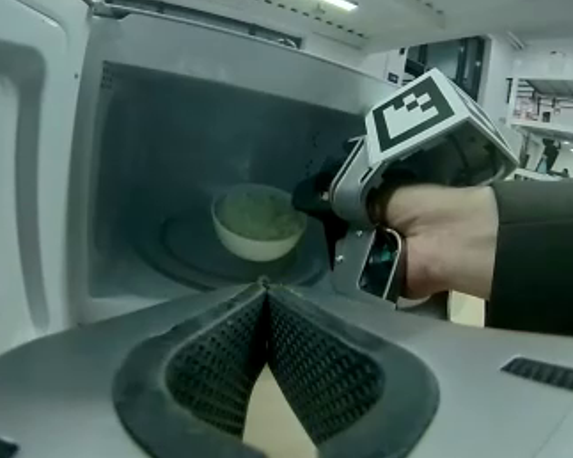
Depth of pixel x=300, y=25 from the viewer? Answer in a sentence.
The estimated depth of pixel x=300, y=25 from the camera is 362.3 centimetres.

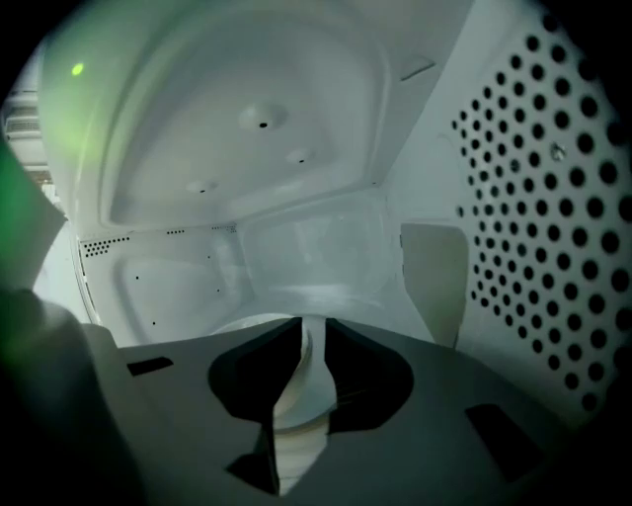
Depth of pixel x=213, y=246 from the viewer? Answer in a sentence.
The estimated depth of pixel x=213, y=246 from the camera is 24.8 centimetres.

